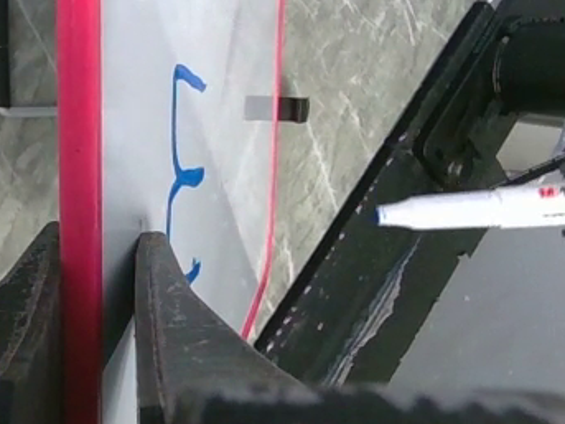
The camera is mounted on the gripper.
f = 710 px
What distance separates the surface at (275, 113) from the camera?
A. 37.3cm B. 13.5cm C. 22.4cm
A.
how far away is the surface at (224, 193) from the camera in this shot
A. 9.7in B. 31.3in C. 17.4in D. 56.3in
A.
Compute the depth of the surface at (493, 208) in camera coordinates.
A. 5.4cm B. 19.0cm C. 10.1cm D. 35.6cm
B.
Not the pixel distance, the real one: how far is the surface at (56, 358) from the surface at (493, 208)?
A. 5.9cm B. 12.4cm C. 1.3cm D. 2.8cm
B.
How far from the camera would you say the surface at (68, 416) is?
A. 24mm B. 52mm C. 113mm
C.
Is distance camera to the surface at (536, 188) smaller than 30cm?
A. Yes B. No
A.
